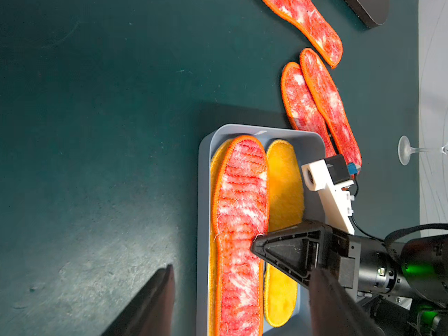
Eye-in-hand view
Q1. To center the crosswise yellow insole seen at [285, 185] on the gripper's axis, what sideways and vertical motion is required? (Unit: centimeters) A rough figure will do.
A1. Shift 6 centimeters right and 10 centimeters down.

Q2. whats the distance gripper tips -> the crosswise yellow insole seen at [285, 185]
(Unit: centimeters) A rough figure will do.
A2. About 24 centimeters straight-line.

